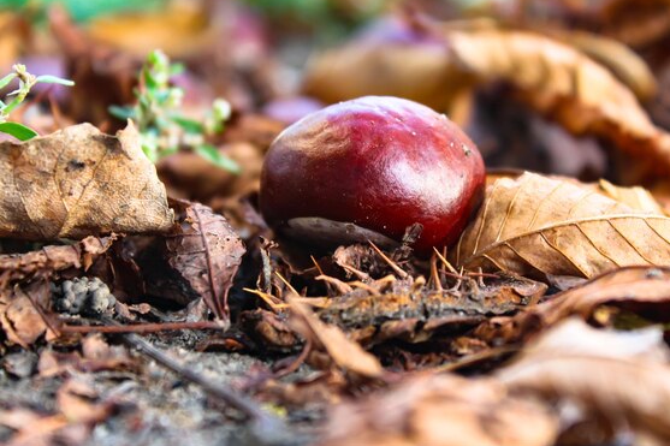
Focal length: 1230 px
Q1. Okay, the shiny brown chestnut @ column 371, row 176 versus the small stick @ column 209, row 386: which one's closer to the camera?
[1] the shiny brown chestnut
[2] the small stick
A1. [2]

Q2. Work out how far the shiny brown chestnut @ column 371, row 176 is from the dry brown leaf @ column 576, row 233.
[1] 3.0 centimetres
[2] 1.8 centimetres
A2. [1]

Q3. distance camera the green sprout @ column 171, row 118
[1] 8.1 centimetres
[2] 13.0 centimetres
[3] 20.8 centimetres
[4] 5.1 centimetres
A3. [3]

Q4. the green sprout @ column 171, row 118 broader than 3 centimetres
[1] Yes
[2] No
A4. [2]

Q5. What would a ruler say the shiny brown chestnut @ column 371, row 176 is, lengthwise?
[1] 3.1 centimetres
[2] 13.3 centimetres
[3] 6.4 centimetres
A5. [1]

